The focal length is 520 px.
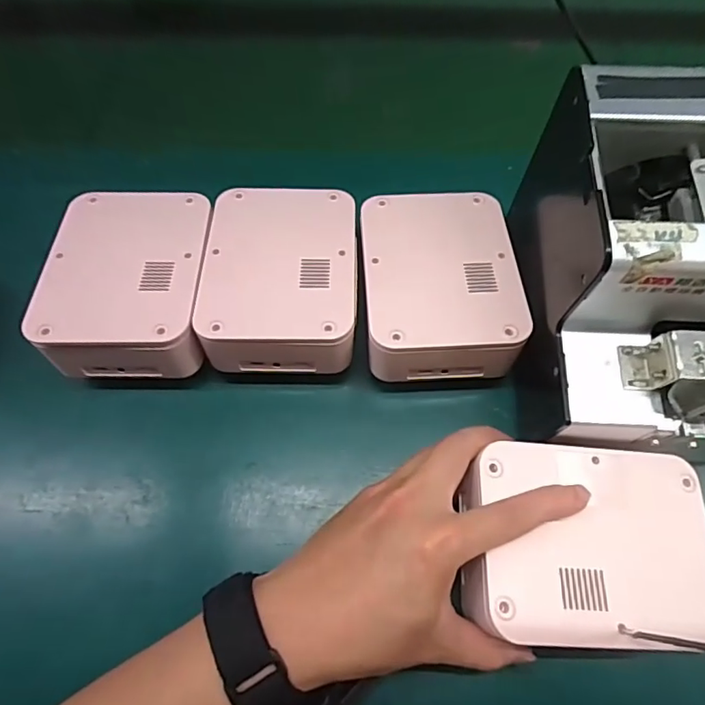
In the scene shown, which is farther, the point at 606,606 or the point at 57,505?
the point at 57,505

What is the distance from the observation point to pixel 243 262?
334mm

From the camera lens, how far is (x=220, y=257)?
0.337 m

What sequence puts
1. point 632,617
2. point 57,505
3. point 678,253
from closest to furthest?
1. point 678,253
2. point 632,617
3. point 57,505

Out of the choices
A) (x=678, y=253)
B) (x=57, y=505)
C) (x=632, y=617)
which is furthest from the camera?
(x=57, y=505)

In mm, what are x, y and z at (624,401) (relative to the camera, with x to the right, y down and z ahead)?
(143, 26, 273)

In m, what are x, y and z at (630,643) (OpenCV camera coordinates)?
(0.133, 0.139, 0.247)

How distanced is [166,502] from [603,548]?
0.256 metres

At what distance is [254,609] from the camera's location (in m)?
0.243

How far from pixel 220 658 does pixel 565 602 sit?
16.5 centimetres

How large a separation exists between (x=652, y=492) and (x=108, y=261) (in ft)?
1.150

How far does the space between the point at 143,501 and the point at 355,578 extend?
6.31 inches

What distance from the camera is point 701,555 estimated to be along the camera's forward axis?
0.273m

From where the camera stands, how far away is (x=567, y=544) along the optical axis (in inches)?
10.51

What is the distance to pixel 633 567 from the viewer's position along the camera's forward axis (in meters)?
0.266

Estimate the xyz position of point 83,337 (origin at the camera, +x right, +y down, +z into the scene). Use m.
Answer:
(-0.158, -0.009, 0.303)

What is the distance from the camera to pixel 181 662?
245 mm

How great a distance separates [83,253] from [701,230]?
34.4 cm

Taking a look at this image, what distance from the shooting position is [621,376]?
27.5cm

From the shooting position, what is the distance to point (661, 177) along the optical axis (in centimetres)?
31.2

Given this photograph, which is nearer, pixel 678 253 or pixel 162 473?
pixel 678 253

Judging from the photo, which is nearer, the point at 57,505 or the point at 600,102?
the point at 600,102
